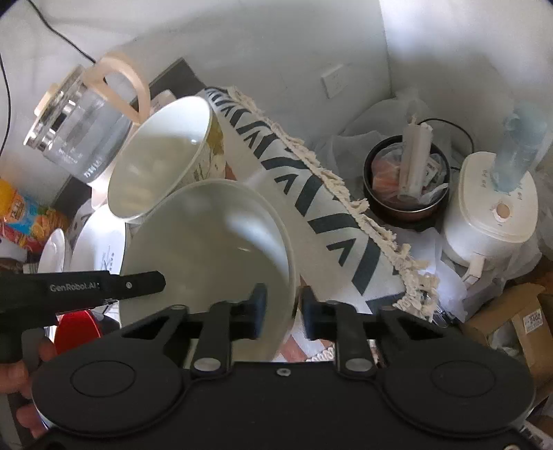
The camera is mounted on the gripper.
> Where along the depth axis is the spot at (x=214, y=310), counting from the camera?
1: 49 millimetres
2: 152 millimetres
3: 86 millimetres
3: 86 millimetres
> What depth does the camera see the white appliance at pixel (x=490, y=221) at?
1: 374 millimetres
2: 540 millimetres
1: 374 millimetres
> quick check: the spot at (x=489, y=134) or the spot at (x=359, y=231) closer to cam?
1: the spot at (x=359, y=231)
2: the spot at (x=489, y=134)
1: the spot at (x=359, y=231)
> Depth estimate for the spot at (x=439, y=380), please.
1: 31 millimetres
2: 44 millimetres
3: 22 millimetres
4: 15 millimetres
2: 44 millimetres
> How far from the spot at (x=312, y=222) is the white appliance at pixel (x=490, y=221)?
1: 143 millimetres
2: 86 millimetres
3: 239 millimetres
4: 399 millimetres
4: 399 millimetres
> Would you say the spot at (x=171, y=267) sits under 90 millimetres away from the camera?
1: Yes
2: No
2: No
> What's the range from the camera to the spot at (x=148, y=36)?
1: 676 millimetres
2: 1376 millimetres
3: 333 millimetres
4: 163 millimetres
3: 333 millimetres
